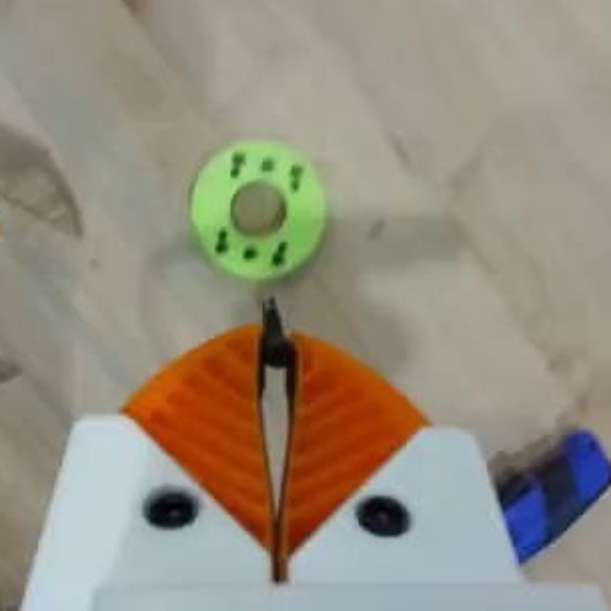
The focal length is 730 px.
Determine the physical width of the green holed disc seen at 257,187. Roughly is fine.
approx. 9 centimeters
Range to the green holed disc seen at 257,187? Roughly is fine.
approx. 49 centimeters
